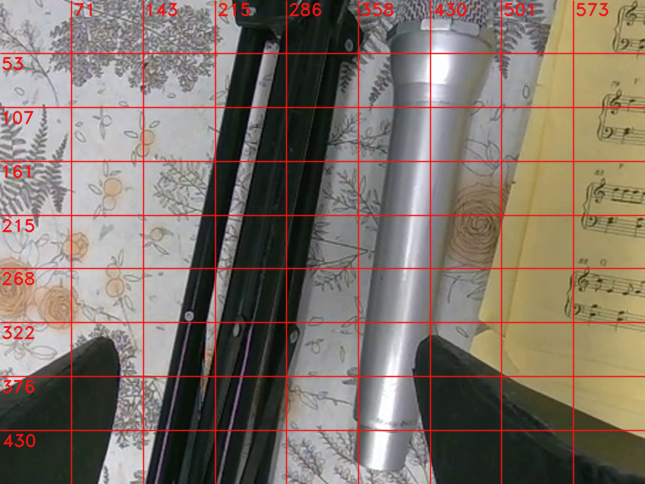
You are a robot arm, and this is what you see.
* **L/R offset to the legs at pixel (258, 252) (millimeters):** left 4
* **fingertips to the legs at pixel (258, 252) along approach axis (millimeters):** 100
